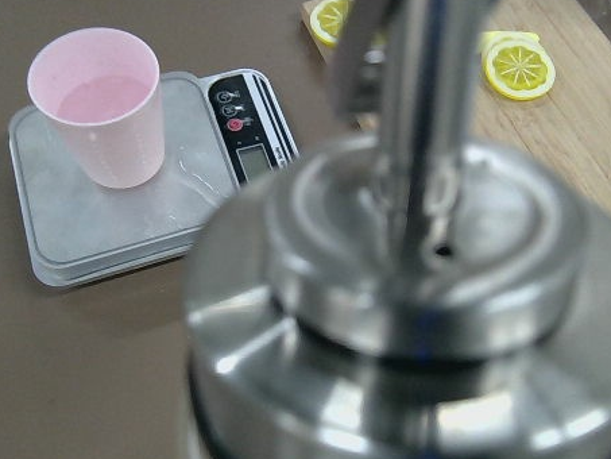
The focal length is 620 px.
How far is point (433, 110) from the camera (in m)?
0.145
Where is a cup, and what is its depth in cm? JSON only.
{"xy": [93, 78], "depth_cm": 41.3}
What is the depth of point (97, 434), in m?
0.405
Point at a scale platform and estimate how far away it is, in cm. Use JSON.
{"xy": [91, 231], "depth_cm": 42.4}
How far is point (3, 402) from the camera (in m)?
0.410
